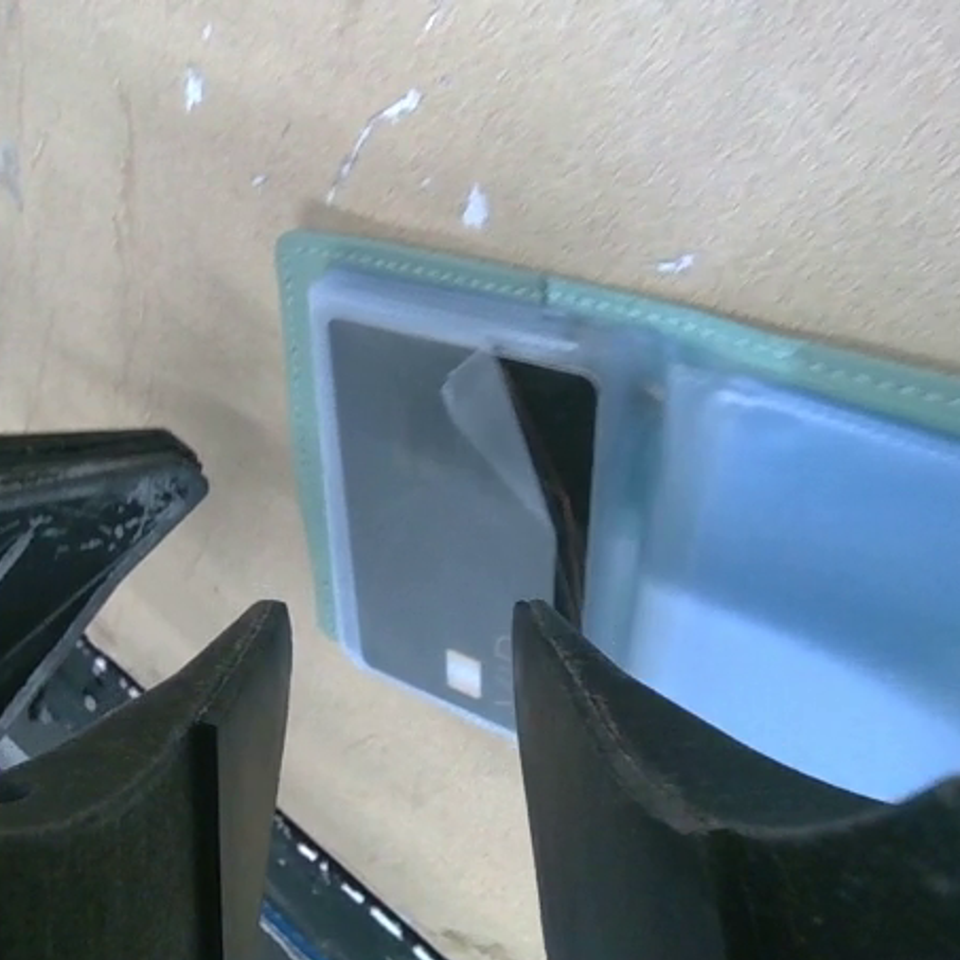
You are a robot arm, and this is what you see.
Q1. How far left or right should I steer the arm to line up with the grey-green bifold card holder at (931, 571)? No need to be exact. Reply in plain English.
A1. The TCP must translate sideways to align with the grey-green bifold card holder at (931, 571), by 7 centimetres to the right.

